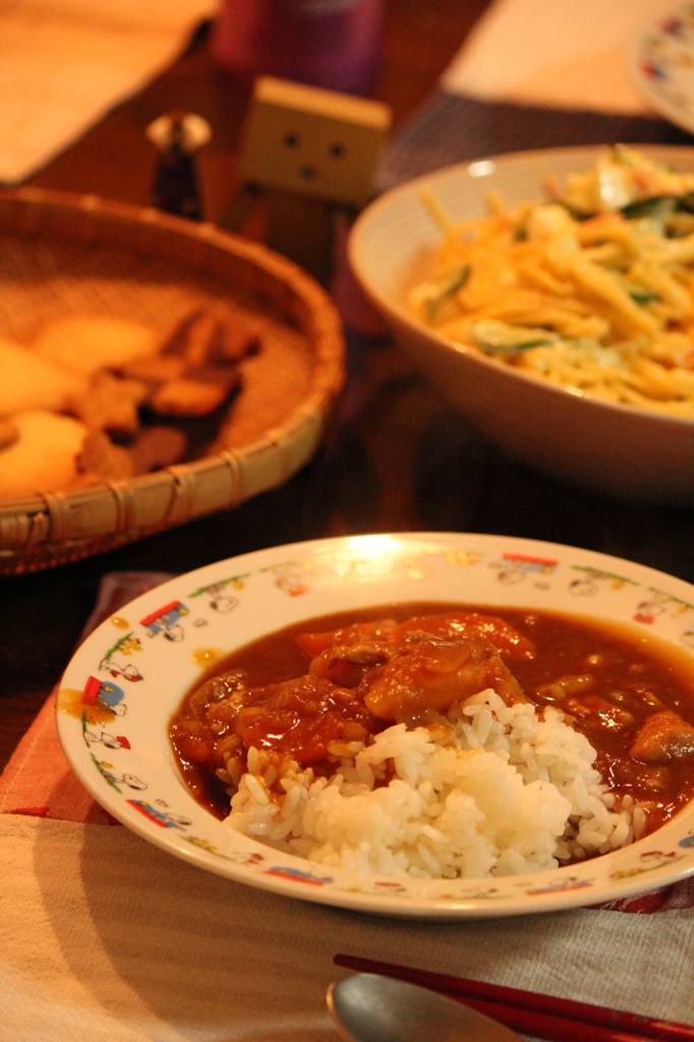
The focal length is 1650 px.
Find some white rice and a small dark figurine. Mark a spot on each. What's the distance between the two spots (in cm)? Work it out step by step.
White rice: at (443, 798), depth ~ 53.7 cm
Small dark figurine: at (178, 163), depth ~ 85.8 cm
Offset across the image ~ 30.2 cm
Depth offset = 85.8 - 53.7 = 32.1 cm
Distance = sqrt(offset across the image**2 + depth offset**2) = sqrt(30.2**2 + 32.1**2) = 44.1 cm
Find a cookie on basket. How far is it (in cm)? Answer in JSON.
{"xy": [94, 342], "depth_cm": 78.5}
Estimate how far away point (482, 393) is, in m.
0.693
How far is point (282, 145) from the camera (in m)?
0.838
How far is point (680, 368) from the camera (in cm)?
72.5
